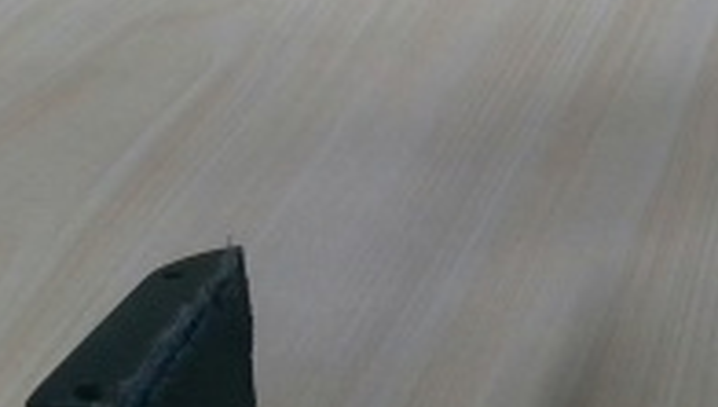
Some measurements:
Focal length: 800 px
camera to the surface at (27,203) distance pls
Roughly 20.0 centimetres.
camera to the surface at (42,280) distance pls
Roughly 18.6 centimetres.
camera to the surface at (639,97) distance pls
Roughly 21.2 centimetres.
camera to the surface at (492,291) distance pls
Roughly 17.7 centimetres.
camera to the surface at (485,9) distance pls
Roughly 23.8 centimetres.
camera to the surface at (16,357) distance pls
Roughly 17.4 centimetres.
